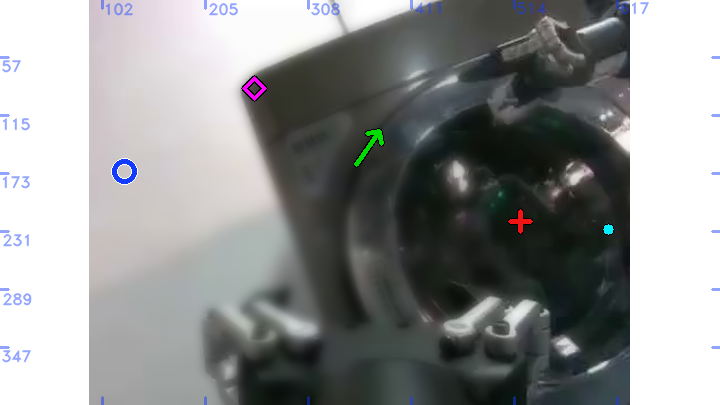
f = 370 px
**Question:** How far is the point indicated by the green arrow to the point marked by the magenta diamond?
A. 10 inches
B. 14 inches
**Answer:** A

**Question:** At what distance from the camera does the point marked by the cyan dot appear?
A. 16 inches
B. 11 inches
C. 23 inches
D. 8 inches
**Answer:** C

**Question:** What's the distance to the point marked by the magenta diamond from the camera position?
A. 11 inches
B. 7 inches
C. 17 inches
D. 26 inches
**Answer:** D

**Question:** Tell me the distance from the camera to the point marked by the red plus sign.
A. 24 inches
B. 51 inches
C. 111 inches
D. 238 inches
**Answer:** A

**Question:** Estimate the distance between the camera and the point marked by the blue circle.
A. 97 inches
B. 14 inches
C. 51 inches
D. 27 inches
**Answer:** C

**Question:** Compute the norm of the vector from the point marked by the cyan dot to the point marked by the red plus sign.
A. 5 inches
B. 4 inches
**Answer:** A

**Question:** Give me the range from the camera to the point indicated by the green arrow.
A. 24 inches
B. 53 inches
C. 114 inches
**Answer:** A

